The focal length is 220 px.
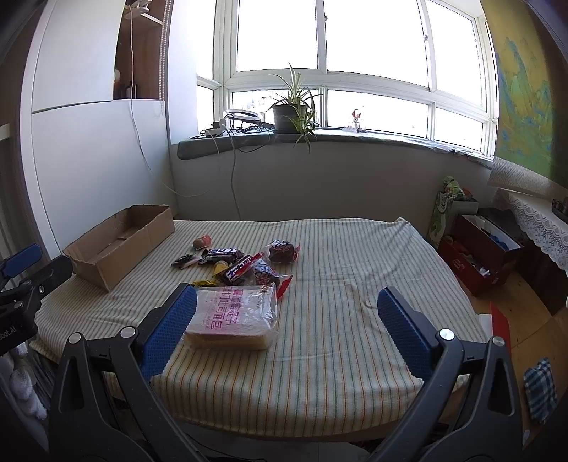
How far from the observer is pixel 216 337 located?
0.663 ft

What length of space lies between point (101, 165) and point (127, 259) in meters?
0.357

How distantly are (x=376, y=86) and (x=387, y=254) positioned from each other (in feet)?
4.704

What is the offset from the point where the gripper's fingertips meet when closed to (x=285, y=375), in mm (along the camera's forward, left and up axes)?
(60, 0, -120)

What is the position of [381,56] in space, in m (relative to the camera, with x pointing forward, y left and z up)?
(1.145, -0.718, 1.242)

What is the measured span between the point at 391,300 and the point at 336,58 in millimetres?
1678

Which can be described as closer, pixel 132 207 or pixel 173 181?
pixel 132 207

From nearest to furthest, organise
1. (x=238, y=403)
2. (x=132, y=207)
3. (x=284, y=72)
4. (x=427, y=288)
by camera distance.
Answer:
1. (x=238, y=403)
2. (x=427, y=288)
3. (x=132, y=207)
4. (x=284, y=72)

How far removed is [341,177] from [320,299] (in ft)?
1.999

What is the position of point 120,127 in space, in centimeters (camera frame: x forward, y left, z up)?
(49.8, 52.4, 31.0)

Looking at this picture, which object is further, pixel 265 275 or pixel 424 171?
pixel 424 171

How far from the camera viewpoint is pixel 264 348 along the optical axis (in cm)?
21.5

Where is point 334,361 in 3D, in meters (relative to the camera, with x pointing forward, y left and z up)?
(0.201, -0.054, -0.149)

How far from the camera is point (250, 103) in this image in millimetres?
1394

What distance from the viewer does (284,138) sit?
2.490 feet

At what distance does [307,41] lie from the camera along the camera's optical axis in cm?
115.0

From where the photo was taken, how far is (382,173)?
78.8 cm

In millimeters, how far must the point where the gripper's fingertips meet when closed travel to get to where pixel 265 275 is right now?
182

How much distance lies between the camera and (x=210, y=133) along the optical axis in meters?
0.860

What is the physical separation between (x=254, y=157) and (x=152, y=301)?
0.639 metres

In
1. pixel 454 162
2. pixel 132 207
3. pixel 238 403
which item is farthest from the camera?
pixel 454 162

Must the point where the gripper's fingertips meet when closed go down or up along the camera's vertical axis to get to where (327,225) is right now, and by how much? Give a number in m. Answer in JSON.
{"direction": "up", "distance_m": 0.035}

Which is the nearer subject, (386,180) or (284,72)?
(386,180)

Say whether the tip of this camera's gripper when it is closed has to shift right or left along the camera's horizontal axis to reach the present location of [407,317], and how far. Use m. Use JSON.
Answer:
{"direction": "right", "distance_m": 0.047}

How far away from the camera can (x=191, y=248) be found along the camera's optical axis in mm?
422

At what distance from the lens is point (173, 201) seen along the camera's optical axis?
2.892 ft

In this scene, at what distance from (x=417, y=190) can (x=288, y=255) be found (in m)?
0.739
